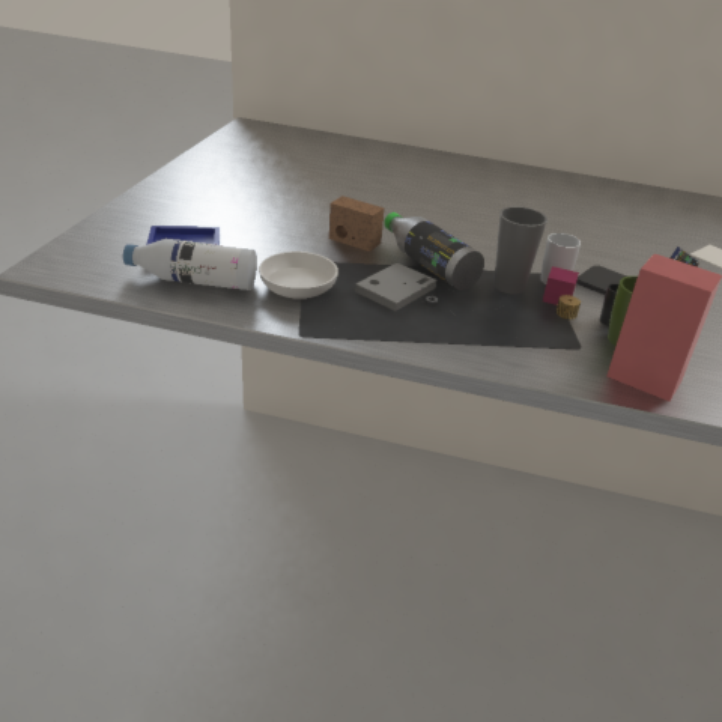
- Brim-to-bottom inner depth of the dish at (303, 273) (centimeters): 2.1
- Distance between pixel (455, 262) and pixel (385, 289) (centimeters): 10.8
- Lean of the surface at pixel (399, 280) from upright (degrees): 90
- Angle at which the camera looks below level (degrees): 35
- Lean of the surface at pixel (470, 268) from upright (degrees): 0
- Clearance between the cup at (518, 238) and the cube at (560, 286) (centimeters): 2.7
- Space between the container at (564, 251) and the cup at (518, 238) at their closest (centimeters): 2.6
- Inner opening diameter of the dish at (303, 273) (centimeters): 10.7
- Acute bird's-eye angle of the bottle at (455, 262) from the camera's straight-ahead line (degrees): 37
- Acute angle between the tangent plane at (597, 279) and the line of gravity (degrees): 89
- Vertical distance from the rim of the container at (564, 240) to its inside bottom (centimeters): 6.6
